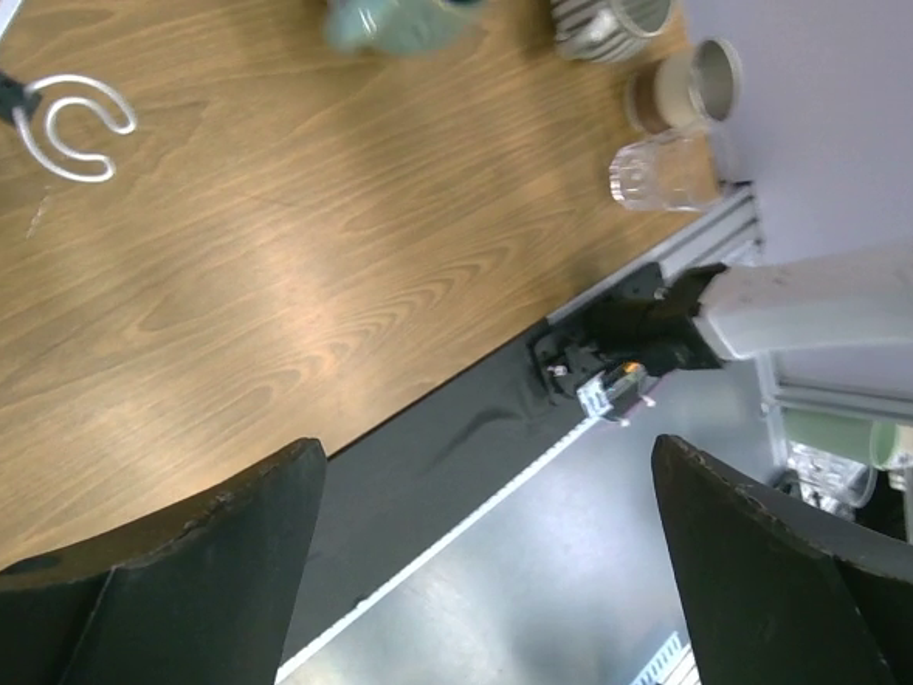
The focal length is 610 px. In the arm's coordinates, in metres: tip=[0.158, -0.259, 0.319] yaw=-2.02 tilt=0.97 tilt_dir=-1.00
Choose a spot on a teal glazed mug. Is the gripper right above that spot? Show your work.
Teal glazed mug: pixel (397, 27)
Going straight down, the gripper lands at: (200, 365)
Gap right in the image: about 0.113 m
Gap up in the image: about 0.218 m
Image right, in the arm's axes = (cos(yaw), sin(yaw)) = (cos(-2.02), sin(-2.02)) = (-0.434, -0.901)
Image up, in the arm's axes = (-sin(yaw), cos(yaw)) = (0.901, -0.434)
Move = gap right * image right + gap up * image up = 0.113 * (-0.434, -0.901) + 0.218 * (0.901, -0.434) = (0.147, -0.196) m
Target = tip + move = (0.158, -0.259) + (0.147, -0.196) = (0.305, -0.455) m
Distance to move = sqrt(0.147^2 + (-0.196)^2) = 0.245 m
Lined up (within 0.02 m)? 0.245 >= 0.02, so no
